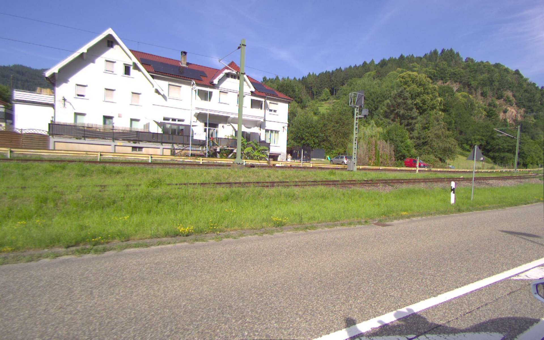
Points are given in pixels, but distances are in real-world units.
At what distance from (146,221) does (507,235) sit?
8.68 m

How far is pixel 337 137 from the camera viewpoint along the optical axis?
2509 inches

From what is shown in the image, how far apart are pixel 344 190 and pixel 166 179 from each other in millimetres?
8054

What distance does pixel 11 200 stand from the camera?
6734 millimetres

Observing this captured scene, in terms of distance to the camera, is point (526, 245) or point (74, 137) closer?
point (526, 245)

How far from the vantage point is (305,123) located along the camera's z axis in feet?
186

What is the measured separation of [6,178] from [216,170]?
8.38 metres

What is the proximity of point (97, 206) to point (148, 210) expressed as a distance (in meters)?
1.43

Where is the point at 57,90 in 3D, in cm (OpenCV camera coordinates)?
(-2011, -730, 2594)

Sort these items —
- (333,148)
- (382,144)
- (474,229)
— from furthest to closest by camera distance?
(333,148)
(382,144)
(474,229)

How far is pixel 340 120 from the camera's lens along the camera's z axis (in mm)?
59930

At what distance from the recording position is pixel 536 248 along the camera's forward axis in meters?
5.71

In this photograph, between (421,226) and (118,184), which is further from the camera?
(118,184)

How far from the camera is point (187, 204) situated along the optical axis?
27.3 ft

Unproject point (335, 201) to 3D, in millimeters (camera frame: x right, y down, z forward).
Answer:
(2356, 1095, 10778)

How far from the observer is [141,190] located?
27.7 feet

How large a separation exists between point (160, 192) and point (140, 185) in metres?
1.31

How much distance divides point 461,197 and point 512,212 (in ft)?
6.64

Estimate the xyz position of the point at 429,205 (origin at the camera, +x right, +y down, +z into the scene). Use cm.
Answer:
(599, 124, 1071)

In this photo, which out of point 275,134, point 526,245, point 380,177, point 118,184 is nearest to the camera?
point 526,245

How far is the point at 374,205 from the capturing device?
9.73 meters

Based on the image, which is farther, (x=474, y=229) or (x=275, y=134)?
(x=275, y=134)

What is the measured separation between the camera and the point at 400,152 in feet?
148
